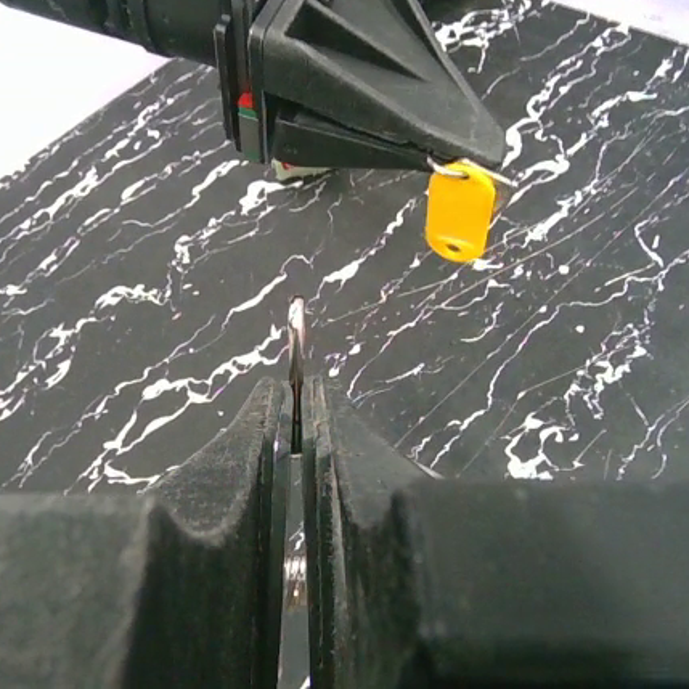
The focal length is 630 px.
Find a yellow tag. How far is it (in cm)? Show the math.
Position in the image: (461, 203)
Opposite edges: (428, 208), (492, 215)
Size in pixels = sqrt((492 - 428)^2 + (215 - 208)^2) = 64 px
Actual size: about 2.2 cm
Distance = focal length * actual size / size in pixels = 630 * 2.2 / 64 = 21.7 cm
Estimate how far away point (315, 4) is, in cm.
19.8
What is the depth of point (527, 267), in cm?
44.1
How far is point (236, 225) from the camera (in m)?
0.533
